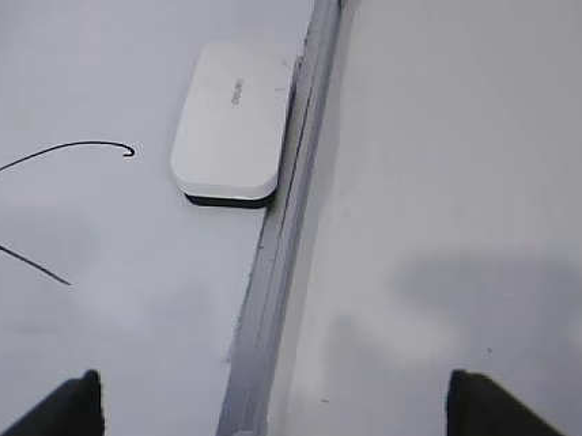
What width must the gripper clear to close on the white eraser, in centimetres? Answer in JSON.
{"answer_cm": 6.1}

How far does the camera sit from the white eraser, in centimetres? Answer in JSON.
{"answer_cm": 38.7}

